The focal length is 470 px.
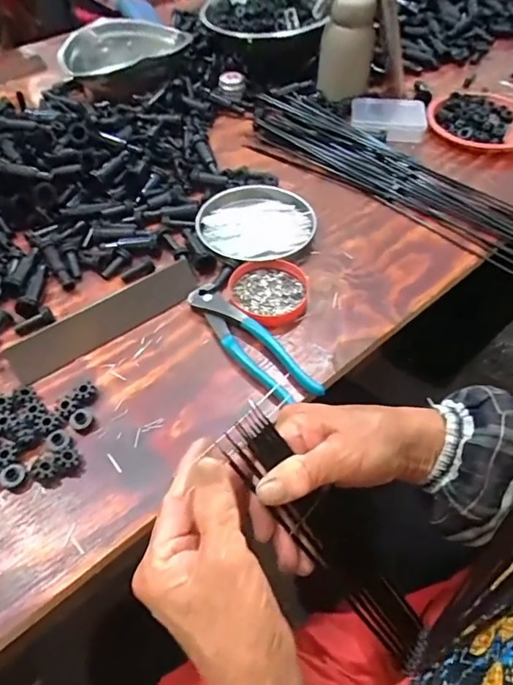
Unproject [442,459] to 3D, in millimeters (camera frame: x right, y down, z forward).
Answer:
(131, 83, 333)

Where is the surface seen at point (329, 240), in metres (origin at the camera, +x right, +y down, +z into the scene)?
(0.084, -0.117, 0.541)

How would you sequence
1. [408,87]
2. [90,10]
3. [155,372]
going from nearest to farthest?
1. [155,372]
2. [408,87]
3. [90,10]

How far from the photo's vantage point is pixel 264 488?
0.296 meters

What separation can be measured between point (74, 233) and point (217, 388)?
256 millimetres

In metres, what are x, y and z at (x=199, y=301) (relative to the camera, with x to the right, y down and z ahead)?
(-0.057, -0.041, 0.468)

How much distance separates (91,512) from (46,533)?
0.034m

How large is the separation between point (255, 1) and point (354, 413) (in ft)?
2.584

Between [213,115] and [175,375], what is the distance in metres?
0.479

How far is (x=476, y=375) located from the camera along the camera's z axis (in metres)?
1.399

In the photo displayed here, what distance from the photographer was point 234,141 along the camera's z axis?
27.90 inches

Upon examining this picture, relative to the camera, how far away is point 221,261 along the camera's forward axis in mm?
516

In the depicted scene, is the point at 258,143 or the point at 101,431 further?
the point at 258,143

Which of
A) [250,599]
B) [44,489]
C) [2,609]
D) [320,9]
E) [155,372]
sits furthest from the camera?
[320,9]

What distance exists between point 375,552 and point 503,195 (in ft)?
1.694

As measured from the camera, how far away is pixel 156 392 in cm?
42.1

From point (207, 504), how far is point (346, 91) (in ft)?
2.643

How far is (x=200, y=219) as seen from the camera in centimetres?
55.2

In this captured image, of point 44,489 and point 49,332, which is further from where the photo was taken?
point 49,332

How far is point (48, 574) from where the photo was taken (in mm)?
331

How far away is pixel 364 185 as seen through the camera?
609 millimetres

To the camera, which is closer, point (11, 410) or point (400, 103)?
point (11, 410)

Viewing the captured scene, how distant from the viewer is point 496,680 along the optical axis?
0.205m
